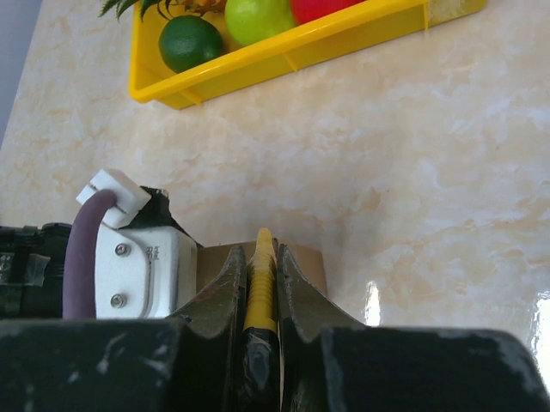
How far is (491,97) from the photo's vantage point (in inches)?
10.68

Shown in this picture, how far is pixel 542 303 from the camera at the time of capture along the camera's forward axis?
0.233 meters

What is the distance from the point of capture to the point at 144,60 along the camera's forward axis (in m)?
0.391

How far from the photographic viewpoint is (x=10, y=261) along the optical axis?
6.80 inches

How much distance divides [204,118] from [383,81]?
208 millimetres

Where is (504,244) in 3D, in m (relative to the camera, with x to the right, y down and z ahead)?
(0.171, 0.026, 0.249)

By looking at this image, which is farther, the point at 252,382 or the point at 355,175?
the point at 355,175

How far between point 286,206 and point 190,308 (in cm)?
25.4

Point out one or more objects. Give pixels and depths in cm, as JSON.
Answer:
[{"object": "green apple", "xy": [259, 17], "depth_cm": 32.3}]

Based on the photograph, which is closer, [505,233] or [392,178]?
[505,233]

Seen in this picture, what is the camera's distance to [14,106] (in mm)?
620

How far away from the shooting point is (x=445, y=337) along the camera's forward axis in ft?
0.117

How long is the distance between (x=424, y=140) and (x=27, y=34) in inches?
31.43

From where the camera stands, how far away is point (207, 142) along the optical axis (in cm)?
39.4

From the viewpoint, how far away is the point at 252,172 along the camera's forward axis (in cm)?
35.9

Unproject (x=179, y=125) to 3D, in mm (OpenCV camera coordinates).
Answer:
(-120, -104, 420)

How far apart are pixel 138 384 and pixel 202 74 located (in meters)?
0.340

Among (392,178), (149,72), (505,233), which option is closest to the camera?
(505,233)
